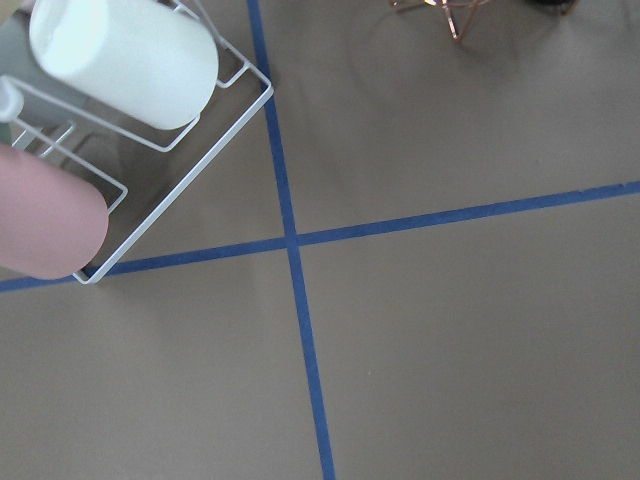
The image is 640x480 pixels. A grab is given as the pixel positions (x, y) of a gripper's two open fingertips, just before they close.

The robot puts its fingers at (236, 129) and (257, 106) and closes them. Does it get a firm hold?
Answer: No

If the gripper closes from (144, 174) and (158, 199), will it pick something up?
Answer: No

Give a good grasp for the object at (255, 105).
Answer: [[210, 111], [275, 134]]

